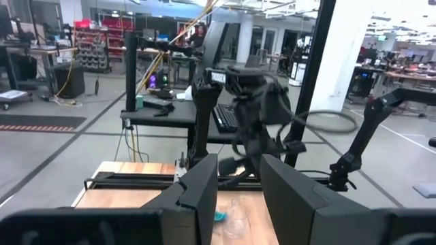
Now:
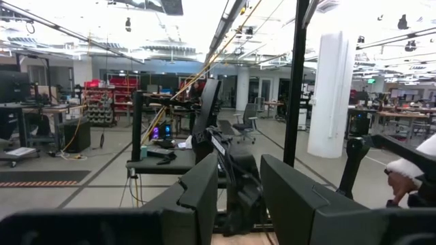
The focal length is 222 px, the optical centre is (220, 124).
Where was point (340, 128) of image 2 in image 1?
[344, 87]
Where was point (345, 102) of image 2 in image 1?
[353, 59]
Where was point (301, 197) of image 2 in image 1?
on the gripper
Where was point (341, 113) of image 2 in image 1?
[347, 71]
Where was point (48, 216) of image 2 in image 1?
on the gripper
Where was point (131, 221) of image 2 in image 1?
on the gripper
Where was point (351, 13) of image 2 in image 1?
out of view
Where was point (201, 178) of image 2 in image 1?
on the gripper
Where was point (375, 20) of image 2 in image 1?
out of view
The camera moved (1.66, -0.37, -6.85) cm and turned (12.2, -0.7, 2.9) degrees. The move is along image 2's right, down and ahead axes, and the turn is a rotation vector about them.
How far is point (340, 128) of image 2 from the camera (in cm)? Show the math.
Match in image 1: (344, 87)
Lens distortion: small
With the camera's turn undone = (344, 87) rotated by (-12.2, 0.7, -2.9) degrees = (345, 128)
Shift in x = 345 - 340 = 5 px, too small to triangulate
Depth ~ 393.2 cm
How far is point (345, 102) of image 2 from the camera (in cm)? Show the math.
Match in image 1: (353, 59)
Lens distortion: small
With the camera's turn undone = (353, 59) rotated by (-12.2, 0.7, -2.9) degrees = (349, 101)
Shift in x = 349 - 345 = 4 px, too small to triangulate
Depth ~ 382.4 cm
